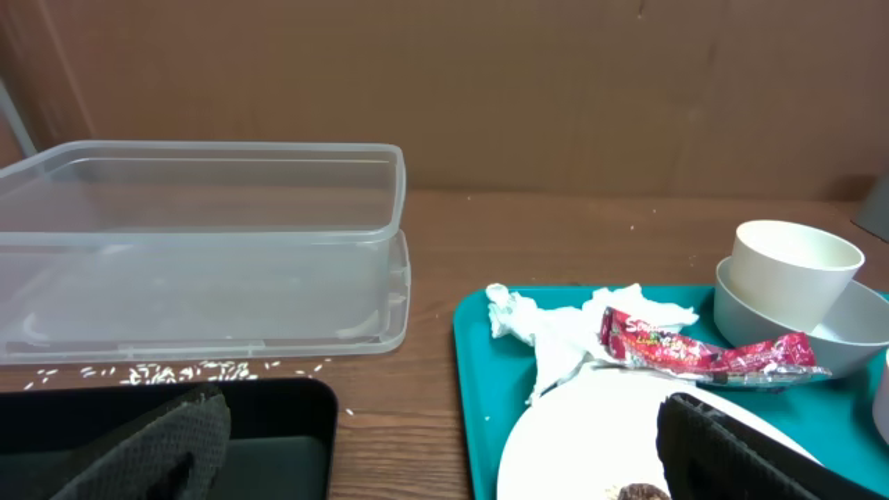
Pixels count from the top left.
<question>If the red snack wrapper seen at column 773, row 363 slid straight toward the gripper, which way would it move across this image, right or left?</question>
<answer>left</answer>
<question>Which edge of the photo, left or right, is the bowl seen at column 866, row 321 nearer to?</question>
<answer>right</answer>
